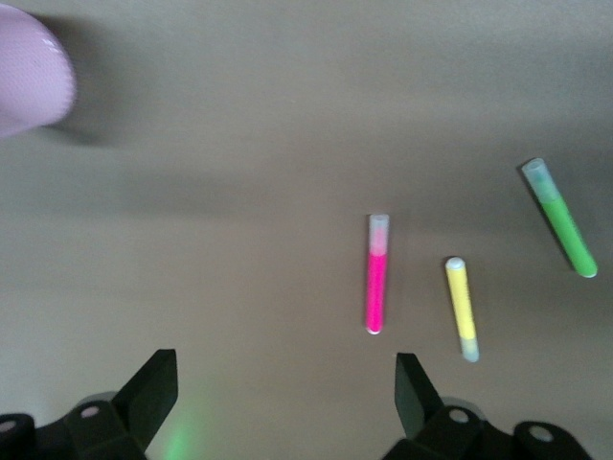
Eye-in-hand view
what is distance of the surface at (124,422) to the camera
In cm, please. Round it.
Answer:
11 cm
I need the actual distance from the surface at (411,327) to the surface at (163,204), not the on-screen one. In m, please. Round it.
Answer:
0.27 m
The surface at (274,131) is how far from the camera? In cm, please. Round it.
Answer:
29 cm
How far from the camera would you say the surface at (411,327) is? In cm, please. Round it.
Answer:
39 cm
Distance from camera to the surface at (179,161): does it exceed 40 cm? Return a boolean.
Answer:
false
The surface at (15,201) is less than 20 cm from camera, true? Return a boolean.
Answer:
false
